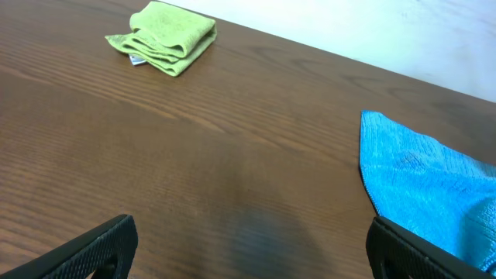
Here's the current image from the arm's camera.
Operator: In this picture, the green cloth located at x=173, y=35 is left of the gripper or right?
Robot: Looks like left.
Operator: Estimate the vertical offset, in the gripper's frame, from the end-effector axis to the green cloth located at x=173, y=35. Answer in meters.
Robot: It's 0.048m up.
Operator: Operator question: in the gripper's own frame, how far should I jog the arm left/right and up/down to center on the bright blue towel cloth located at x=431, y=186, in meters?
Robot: You'd move 0.245m to the right and 0.132m down.
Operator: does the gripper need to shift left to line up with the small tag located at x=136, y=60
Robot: yes
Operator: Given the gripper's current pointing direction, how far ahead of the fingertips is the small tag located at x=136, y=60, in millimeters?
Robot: 308mm ahead.
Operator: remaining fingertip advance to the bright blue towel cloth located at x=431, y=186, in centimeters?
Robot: About 20.5cm along the axis.
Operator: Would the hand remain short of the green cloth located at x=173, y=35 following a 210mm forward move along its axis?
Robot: yes
